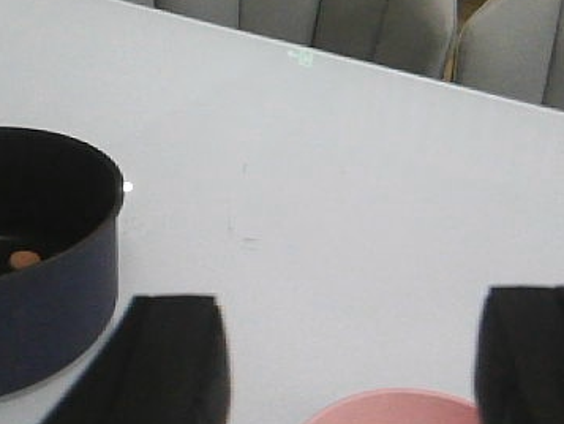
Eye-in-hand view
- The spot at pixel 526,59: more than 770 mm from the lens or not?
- yes
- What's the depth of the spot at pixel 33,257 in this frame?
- 535 mm
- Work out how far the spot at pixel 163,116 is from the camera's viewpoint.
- 744 mm
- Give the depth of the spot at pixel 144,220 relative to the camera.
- 592 mm
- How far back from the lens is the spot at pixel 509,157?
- 714 mm
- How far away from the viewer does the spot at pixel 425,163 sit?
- 693 mm
